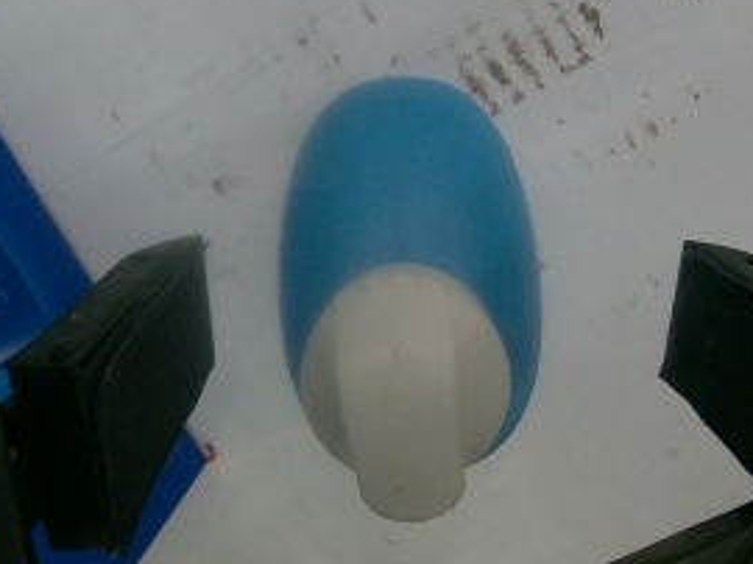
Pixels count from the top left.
Measured across, the white cap at <408, 372> comes to 31 millimetres.
The distance from the camera to the white cap at <408, 372> comes out to 83 millimetres.
